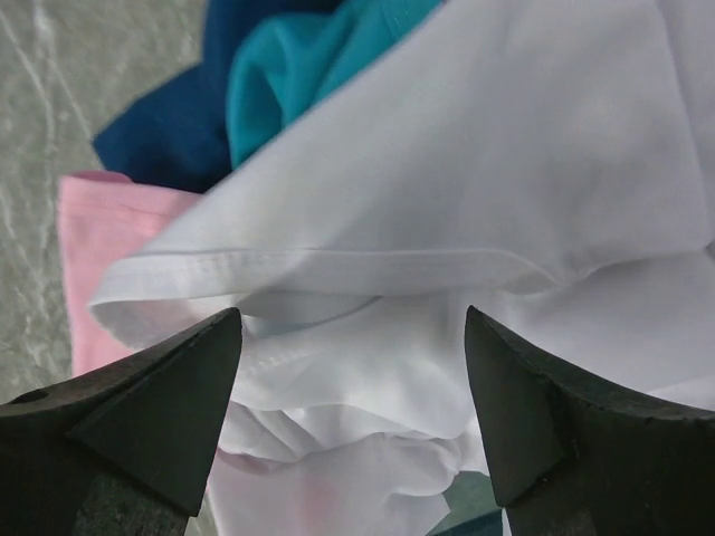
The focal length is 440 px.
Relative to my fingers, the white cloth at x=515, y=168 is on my right.
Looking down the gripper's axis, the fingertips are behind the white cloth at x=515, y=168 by 23 mm.
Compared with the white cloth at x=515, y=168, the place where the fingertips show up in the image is lower.
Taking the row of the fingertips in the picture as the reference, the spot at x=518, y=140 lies above it.
